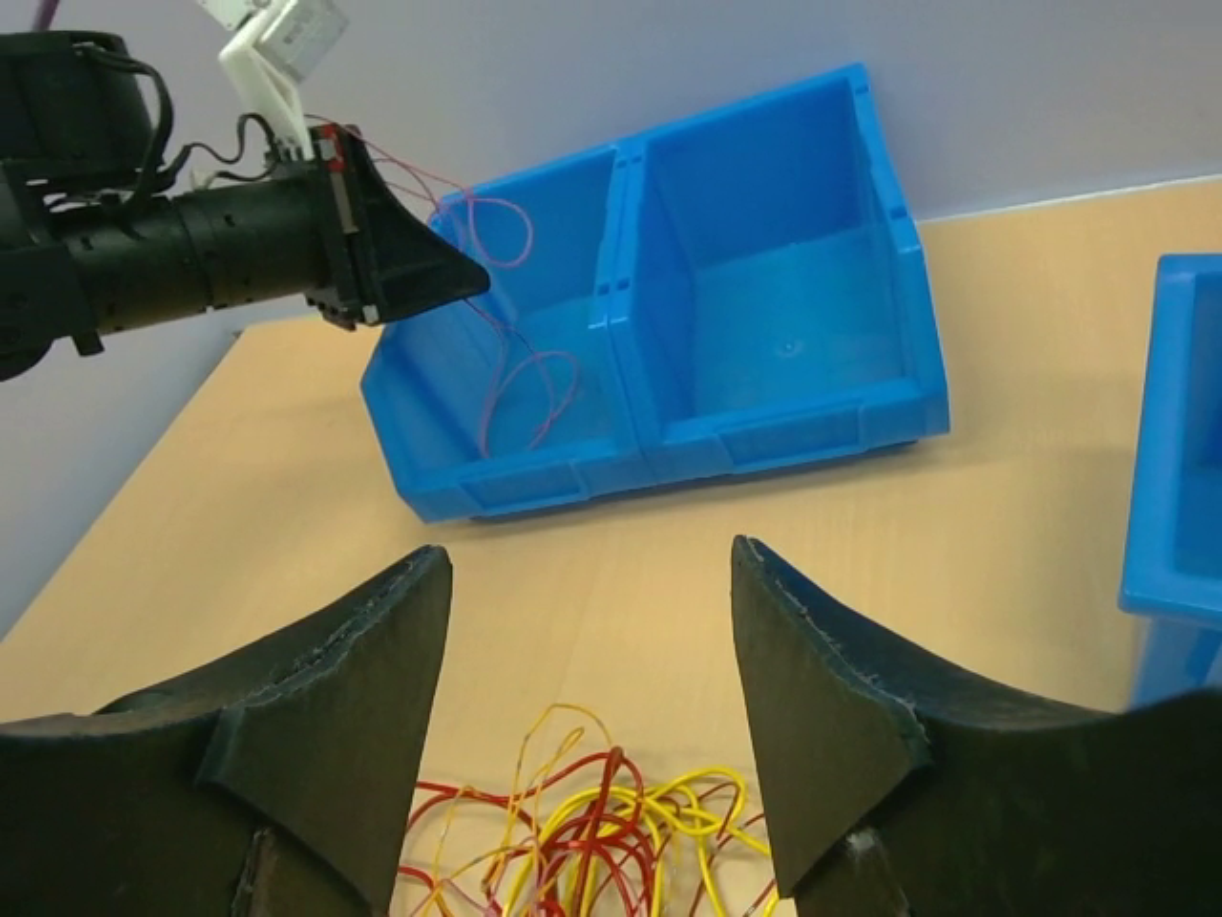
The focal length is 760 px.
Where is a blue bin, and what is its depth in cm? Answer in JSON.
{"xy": [722, 266], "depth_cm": 55.8}
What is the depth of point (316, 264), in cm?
37.2
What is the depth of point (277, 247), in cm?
35.8
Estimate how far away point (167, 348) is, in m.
0.784
